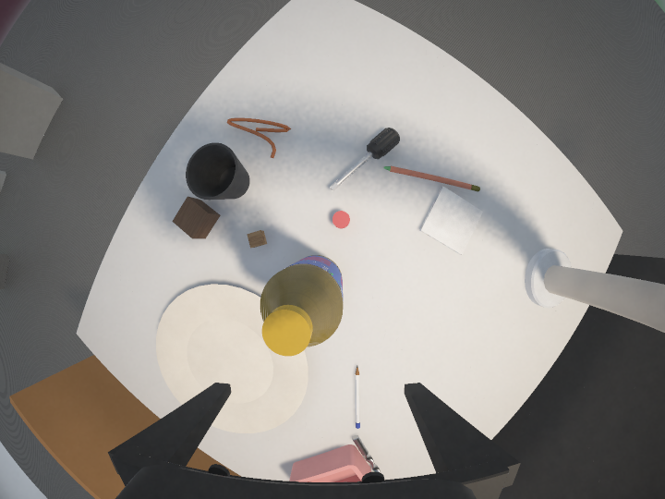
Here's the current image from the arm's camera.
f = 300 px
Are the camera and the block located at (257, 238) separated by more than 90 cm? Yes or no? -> no
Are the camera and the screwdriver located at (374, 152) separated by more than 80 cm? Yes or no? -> no
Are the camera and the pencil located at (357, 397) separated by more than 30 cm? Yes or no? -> yes
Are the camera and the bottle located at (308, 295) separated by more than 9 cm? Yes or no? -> yes
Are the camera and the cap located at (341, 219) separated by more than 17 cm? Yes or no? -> yes
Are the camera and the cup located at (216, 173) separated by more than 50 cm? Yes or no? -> no
